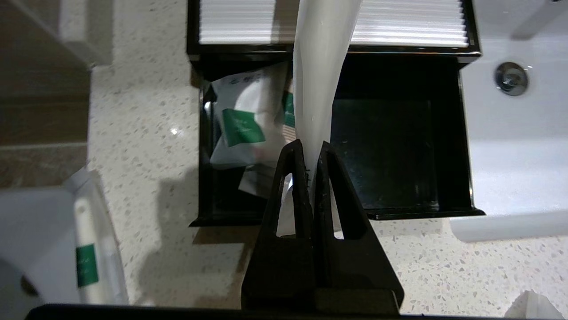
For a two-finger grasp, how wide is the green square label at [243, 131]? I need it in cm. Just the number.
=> 2.4
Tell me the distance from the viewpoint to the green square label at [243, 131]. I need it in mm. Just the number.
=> 216
